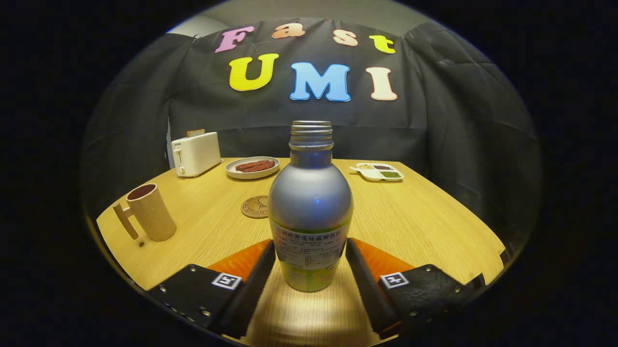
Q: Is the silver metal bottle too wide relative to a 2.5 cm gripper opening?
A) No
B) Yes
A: B)
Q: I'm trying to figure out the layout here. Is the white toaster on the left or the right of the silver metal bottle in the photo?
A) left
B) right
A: A)
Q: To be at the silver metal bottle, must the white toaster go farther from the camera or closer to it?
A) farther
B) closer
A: B)
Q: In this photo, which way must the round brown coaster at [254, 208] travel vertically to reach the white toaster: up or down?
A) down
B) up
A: B)
